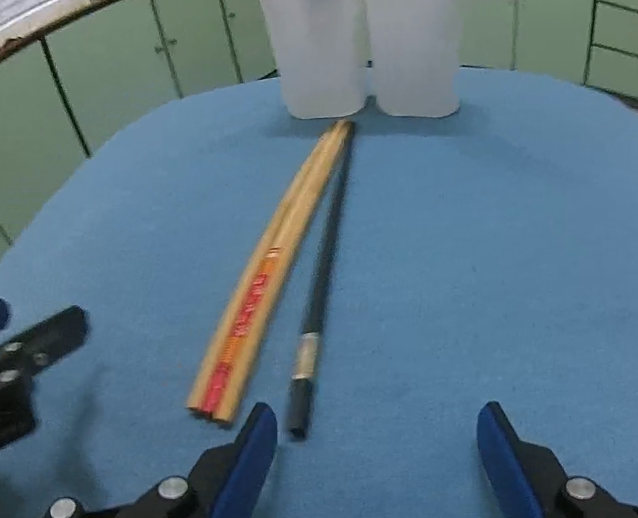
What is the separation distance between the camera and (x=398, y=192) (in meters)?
0.21

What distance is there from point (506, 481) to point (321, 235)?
14.1cm

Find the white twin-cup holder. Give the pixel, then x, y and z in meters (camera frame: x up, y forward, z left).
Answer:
(369,43), at (0.158, 0.259, -0.031)

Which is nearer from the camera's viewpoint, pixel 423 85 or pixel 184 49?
pixel 423 85

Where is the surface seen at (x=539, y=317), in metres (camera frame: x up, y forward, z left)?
(-0.021, 0.137, -0.085)

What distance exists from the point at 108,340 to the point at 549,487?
0.619 ft

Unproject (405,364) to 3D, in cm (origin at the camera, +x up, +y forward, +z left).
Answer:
(-3.7, 13.6, -3.0)

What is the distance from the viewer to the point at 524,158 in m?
0.22

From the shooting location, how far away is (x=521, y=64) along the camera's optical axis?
1.53 m

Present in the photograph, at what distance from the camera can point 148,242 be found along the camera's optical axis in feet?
0.74

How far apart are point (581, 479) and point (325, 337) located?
0.10 metres

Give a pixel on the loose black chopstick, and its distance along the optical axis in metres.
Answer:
[320, 290], 0.165 metres

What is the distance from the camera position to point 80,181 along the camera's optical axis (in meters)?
0.33

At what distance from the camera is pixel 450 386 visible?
12.5cm

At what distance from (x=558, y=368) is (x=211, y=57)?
185.4 cm

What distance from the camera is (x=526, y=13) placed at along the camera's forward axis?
135.1 centimetres

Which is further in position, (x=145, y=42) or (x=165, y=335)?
(x=145, y=42)

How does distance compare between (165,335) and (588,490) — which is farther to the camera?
(165,335)

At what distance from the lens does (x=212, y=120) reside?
352 millimetres
